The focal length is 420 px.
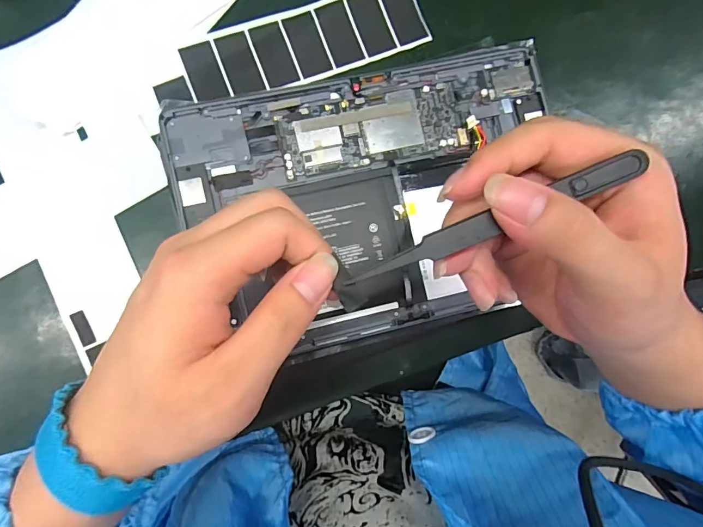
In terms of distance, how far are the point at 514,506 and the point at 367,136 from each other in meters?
0.233

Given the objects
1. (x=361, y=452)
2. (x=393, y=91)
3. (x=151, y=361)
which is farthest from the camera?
(x=361, y=452)

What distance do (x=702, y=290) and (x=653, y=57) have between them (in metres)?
0.442

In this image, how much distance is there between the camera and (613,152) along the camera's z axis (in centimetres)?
15.2

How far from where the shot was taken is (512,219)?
0.484ft

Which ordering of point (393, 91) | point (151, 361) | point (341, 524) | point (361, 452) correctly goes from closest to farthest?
point (151, 361), point (341, 524), point (393, 91), point (361, 452)

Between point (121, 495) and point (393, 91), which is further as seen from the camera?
point (393, 91)

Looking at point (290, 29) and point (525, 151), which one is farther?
point (290, 29)

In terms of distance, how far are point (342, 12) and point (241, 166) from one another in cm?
16.0

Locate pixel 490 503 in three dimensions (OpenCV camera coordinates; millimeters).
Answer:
(76, 132, 235)

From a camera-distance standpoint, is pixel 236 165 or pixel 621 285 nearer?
pixel 621 285

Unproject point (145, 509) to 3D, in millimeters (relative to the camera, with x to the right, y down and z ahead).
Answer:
(-101, 121, 206)

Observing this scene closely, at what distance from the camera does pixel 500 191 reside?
147mm

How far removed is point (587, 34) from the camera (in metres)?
0.352

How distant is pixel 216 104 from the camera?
0.269 m

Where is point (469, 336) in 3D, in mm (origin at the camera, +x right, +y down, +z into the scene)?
(89, 55, 322)

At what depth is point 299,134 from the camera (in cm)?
27.6

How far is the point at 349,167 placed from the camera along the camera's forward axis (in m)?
0.280

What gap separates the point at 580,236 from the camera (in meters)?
0.139

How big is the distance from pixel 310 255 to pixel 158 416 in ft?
0.256

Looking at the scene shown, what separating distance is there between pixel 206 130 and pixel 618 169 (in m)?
0.225

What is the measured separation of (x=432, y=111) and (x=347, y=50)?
93mm

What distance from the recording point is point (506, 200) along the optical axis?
0.147 metres
